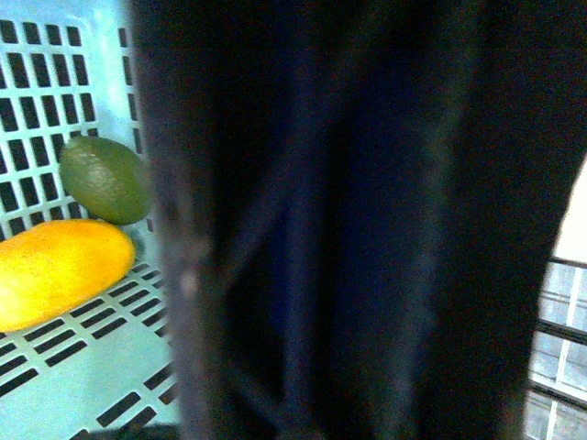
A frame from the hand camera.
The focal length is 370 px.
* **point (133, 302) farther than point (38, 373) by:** 58 millimetres
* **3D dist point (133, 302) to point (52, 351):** 64 millimetres
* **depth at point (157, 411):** 227 millimetres
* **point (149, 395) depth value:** 233 millimetres
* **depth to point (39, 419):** 215 millimetres
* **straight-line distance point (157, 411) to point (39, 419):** 66 millimetres
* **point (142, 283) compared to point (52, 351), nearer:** point (52, 351)
